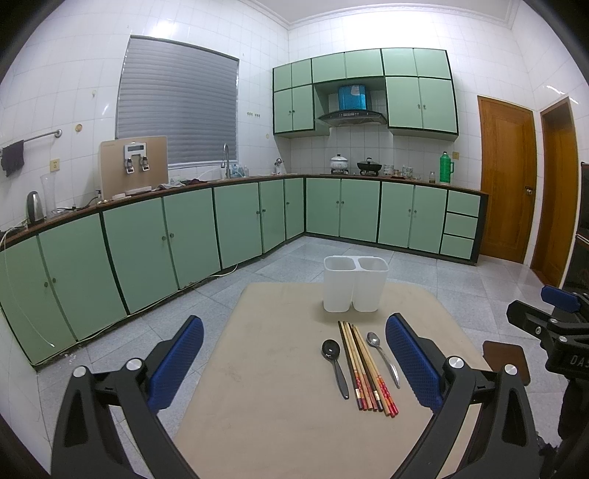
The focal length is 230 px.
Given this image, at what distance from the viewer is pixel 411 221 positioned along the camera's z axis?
2.133 m

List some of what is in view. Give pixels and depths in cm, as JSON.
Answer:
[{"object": "black spoon", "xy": [334, 361], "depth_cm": 38.7}, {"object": "metal spoon", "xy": [383, 356], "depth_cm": 38.9}, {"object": "grey tiled floor", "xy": [479, 294], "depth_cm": 136.0}, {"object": "beige table", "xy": [265, 398], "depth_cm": 31.1}, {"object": "white two-compartment utensil holder", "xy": [355, 282], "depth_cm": 50.2}]

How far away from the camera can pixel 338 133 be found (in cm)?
274.6

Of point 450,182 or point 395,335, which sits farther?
point 450,182

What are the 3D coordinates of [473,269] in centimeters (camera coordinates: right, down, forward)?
(184.7, 19.5, 178.5)

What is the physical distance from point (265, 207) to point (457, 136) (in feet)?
7.124

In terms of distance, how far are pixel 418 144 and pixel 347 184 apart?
3.541ft

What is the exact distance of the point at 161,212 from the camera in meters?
1.282

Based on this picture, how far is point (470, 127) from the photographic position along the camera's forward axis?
1773 mm

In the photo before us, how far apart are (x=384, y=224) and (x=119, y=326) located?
2587mm

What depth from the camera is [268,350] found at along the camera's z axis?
1.383ft

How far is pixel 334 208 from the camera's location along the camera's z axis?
8.503ft

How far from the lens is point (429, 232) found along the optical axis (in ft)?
6.728

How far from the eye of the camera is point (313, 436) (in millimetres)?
243

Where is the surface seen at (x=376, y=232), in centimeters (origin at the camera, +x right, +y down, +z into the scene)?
(90.9, -20.4, 240.6)

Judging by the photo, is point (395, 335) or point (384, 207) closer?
point (395, 335)

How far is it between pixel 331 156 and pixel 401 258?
1.691 metres

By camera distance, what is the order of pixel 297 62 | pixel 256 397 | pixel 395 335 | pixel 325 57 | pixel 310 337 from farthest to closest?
pixel 297 62
pixel 325 57
pixel 310 337
pixel 256 397
pixel 395 335
